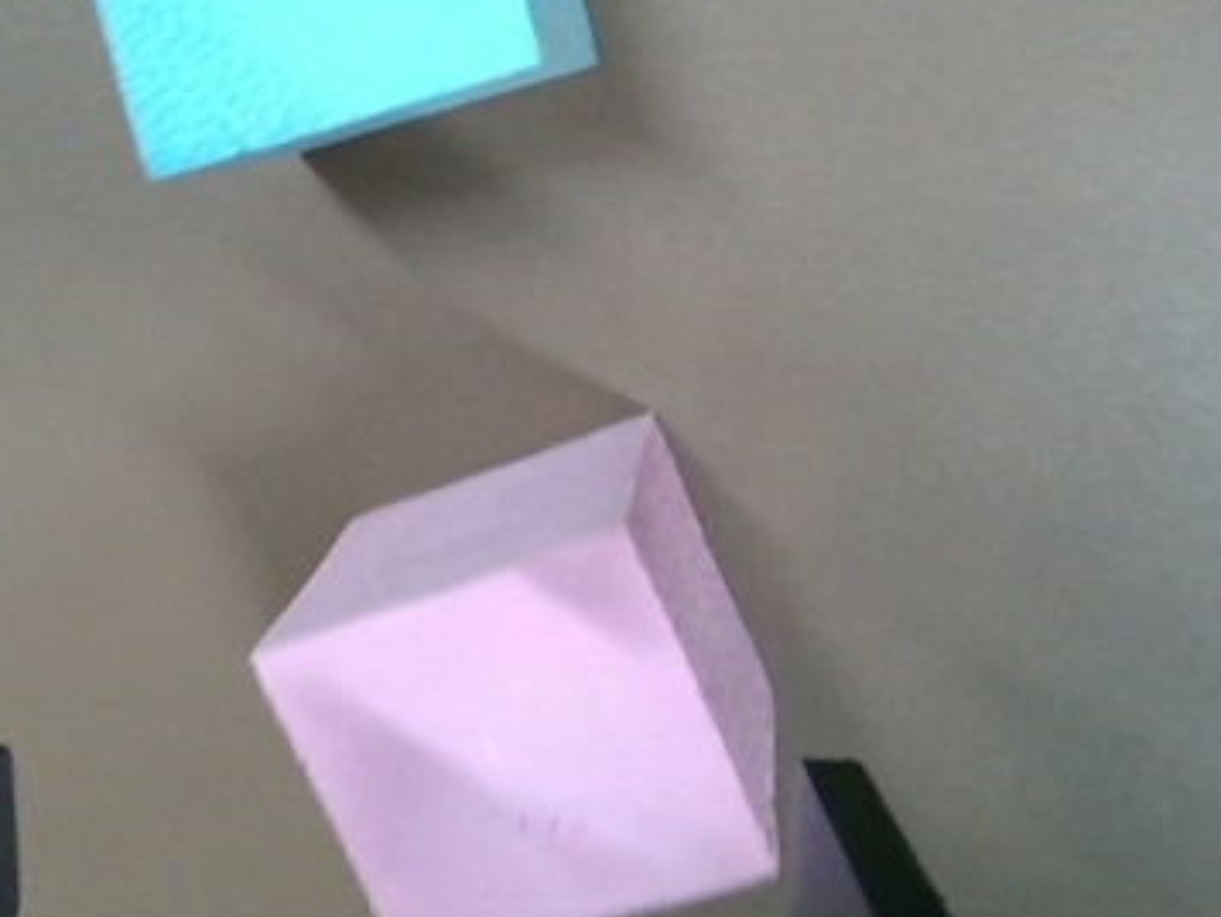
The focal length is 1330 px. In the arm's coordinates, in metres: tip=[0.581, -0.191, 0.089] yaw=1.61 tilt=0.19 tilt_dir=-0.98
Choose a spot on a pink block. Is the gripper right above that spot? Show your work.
Pink block: pixel (514, 679)
Where the gripper would land: (458, 699)
Gap right in the image ≈ 0.008 m
Gap up in the image ≈ 0.004 m
Image right, in the arm's axes = (cos(yaw), sin(yaw)) = (cos(1.61), sin(1.61)) = (-0.039, 0.999)
Image up, in the arm's axes = (-sin(yaw), cos(yaw)) = (-0.999, -0.039)
Move = gap right * image right + gap up * image up = 0.008 * (-0.039, 0.999) + 0.004 * (-0.999, -0.039) = (-0.004, 0.008) m
Target = tip + move = (0.581, -0.191) + (-0.004, 0.008) = (0.577, -0.183) m
Length of the move = sqrt((-0.004)^2 + 0.008^2) = 0.009 m
Lined up (within 0.02 m)? 0.009 < 0.02, so yes
